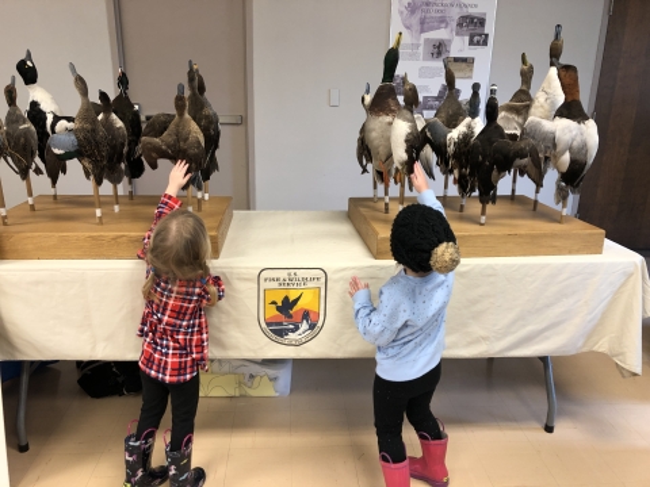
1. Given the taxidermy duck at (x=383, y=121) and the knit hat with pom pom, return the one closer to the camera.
The knit hat with pom pom
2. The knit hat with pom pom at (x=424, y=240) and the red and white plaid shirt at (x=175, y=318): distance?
0.84 meters
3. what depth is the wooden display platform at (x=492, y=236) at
2.51 meters
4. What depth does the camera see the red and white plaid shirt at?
2.25 meters
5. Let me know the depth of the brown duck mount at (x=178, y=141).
2.42 meters
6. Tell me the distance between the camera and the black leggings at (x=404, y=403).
2.34 meters
